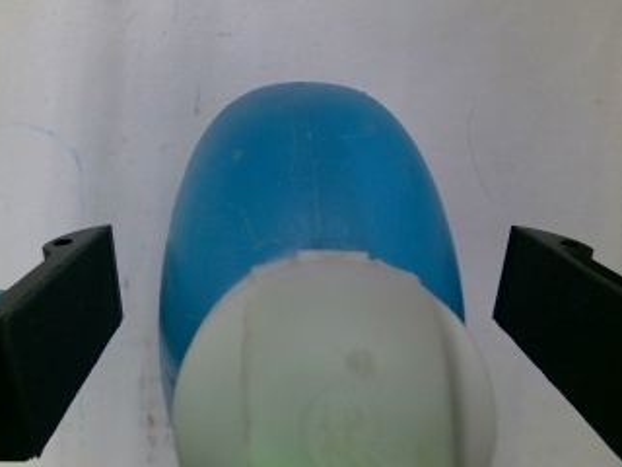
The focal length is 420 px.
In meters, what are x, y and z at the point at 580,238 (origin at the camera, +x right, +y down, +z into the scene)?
(0.146, 0.003, 0.245)

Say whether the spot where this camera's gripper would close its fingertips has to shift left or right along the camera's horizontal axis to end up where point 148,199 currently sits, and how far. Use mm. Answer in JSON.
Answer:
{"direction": "left", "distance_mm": 88}

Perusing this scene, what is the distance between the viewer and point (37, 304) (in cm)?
6.6

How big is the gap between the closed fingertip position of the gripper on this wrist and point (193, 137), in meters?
0.142

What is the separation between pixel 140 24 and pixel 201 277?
20.6 cm

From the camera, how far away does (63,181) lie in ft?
0.723

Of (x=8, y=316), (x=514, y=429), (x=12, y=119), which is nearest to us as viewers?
(x=8, y=316)

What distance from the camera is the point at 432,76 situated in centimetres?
23.8

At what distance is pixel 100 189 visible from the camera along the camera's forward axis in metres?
0.222

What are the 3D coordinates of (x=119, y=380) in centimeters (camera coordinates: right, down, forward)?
(-10.6, 8.1, 22.3)

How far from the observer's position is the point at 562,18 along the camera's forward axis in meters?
0.244

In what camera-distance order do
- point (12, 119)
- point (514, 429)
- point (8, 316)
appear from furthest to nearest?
1. point (514, 429)
2. point (12, 119)
3. point (8, 316)

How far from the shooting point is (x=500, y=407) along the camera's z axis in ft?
0.789

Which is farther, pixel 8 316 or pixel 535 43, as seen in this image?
pixel 535 43

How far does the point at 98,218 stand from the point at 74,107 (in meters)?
0.063

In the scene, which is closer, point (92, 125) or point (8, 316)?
point (8, 316)

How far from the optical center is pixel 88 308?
3.29 inches

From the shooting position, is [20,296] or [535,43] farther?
[535,43]

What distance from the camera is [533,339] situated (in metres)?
0.095

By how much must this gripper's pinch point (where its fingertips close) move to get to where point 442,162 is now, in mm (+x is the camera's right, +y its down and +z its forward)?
(72, -46, 124)

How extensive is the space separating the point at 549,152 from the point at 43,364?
0.257 metres

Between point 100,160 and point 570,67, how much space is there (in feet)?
0.864

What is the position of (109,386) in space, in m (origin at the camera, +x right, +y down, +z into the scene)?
(-0.111, 0.084, 0.222)

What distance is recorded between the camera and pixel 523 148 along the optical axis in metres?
0.242

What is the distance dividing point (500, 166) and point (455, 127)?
0.106ft

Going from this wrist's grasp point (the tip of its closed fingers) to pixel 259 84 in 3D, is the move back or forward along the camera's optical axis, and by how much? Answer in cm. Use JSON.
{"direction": "forward", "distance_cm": 11.6}

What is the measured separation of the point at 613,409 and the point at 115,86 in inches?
9.56
